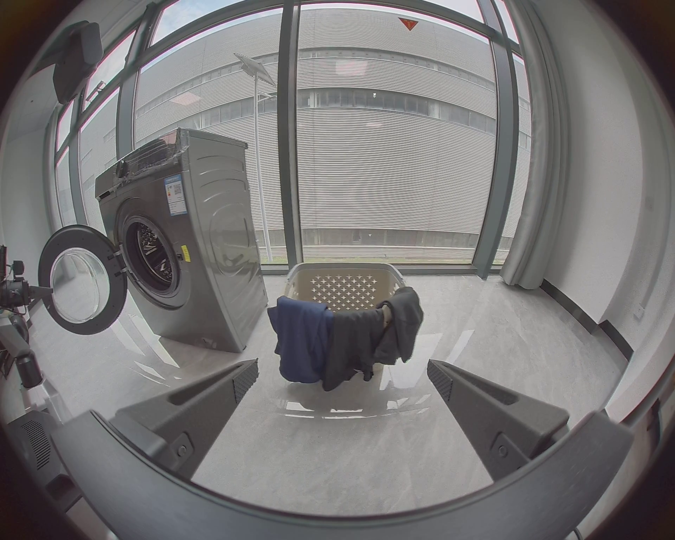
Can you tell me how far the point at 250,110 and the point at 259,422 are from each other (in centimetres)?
152.6

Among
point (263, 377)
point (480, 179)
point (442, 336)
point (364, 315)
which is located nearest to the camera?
point (364, 315)

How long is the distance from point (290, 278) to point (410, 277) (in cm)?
97.7

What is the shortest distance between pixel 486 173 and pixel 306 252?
1483 mm

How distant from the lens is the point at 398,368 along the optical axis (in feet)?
2.134

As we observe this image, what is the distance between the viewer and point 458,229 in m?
1.239

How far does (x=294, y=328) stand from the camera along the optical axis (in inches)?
18.19

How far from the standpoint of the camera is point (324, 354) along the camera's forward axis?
50.4 cm

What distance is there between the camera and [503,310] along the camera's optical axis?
898mm

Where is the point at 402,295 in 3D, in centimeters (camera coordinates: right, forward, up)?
(17.5, 48.0, -7.0)

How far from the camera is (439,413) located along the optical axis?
1.537ft

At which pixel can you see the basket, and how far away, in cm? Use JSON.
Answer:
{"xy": [344, 284], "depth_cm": 72.3}

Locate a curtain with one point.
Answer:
(538,175)

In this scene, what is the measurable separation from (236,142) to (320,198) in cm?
64.0

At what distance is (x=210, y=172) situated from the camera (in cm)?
46.2

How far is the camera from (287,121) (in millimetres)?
787

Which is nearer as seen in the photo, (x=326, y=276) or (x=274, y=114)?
(x=326, y=276)

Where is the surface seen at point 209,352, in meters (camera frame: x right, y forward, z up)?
(-0.584, 0.678, -0.373)

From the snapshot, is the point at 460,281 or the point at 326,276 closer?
the point at 326,276
